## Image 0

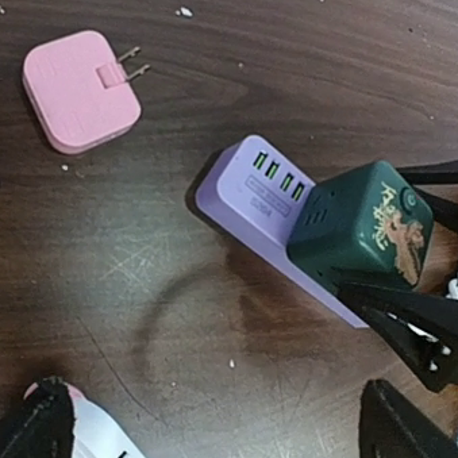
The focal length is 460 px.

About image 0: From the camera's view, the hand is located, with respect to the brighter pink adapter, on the right.
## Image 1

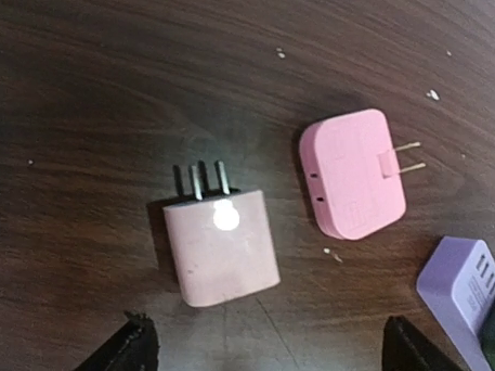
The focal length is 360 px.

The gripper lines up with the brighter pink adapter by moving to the right.
